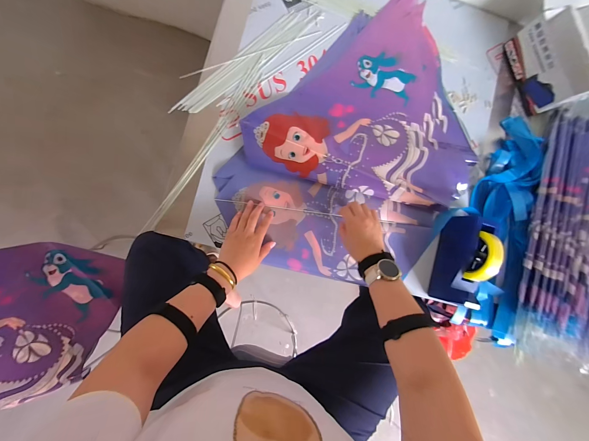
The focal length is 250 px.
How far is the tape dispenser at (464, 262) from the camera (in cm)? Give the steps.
Edge pixels: (464, 215), (464, 304)
Physical size: about 19.8 cm
Apparent size = 304 - 215 = 89 px
Distance from the camera = focal length * physical size / apparent size = 250 * 19.8 / 89 = 55.6 cm
